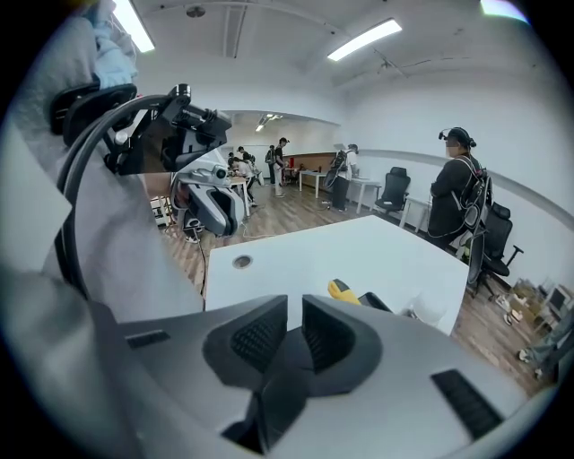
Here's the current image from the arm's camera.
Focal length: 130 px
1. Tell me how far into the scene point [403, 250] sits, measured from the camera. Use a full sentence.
In camera coordinates, point [403, 250] has a depth of 0.447m.
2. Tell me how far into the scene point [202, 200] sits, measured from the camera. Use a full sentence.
In camera coordinates, point [202, 200] has a depth of 0.163m.
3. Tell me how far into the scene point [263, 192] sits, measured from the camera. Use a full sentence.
In camera coordinates, point [263, 192] has a depth of 4.314m.
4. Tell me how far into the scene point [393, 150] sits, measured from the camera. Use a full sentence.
In camera coordinates, point [393, 150] has a depth of 1.954m.
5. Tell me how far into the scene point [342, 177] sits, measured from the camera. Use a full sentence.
In camera coordinates, point [342, 177] has a depth of 2.608m.
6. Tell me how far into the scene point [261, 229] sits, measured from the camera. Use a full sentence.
In camera coordinates, point [261, 229] has a depth of 2.107m.
